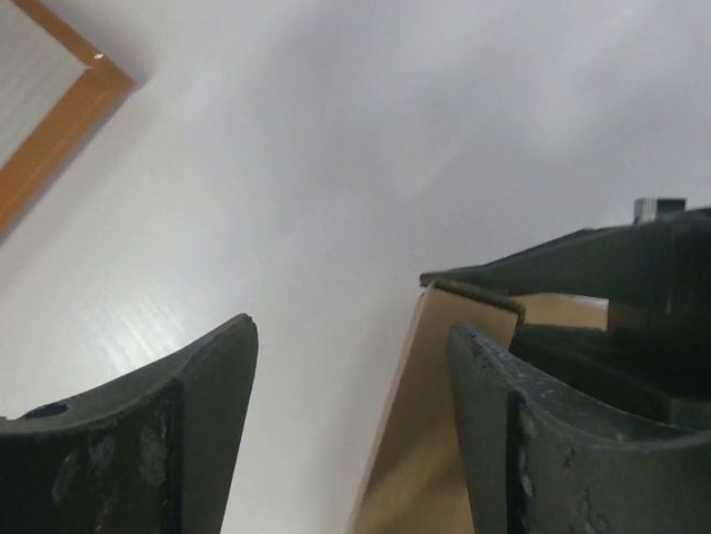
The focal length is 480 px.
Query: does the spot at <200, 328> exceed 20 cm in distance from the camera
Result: Yes.
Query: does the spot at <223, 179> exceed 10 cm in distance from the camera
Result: Yes.
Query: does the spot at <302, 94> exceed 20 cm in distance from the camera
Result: Yes.
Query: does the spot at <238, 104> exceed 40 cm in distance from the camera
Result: No.
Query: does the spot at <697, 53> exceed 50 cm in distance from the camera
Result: No.
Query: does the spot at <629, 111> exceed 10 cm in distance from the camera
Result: Yes.
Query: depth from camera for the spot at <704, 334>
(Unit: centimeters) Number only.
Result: 11
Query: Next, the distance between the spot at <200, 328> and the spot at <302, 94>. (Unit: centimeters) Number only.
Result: 16
